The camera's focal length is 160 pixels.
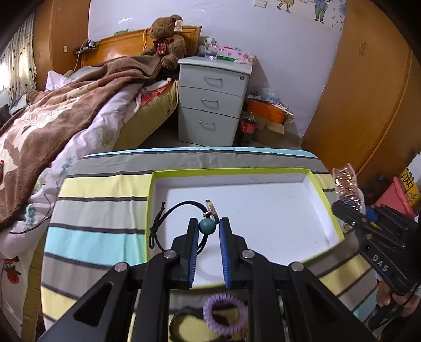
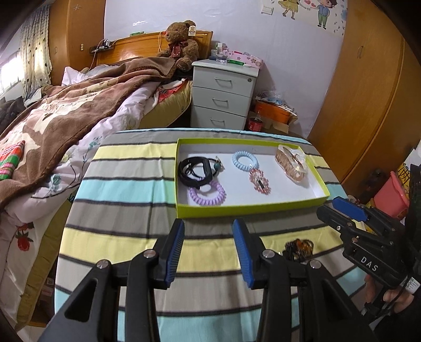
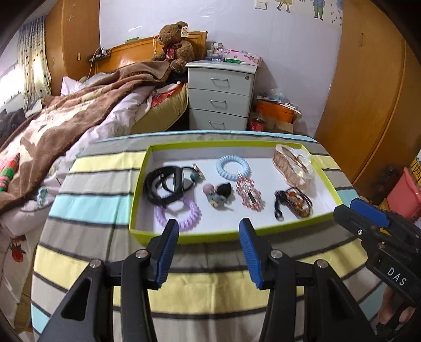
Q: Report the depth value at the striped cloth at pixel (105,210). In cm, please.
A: approx. 19.3 centimeters
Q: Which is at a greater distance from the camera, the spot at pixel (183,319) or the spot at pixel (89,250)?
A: the spot at pixel (89,250)
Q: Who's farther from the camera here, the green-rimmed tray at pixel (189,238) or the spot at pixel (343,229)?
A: the spot at pixel (343,229)
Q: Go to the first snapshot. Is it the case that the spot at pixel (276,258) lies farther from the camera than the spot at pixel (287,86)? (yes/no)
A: no
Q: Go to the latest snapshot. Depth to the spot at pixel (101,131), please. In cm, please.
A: approx. 45.2 centimeters
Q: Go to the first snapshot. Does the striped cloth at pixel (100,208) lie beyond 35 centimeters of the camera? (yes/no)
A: no
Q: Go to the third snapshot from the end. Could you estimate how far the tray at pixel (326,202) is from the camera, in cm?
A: approx. 22.4 centimeters
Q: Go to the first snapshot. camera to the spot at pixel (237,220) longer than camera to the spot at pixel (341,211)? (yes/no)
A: yes
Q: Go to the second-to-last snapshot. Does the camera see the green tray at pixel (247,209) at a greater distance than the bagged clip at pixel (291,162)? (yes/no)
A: no
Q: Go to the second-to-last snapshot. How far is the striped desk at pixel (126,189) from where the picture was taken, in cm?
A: approx. 24.6 centimeters
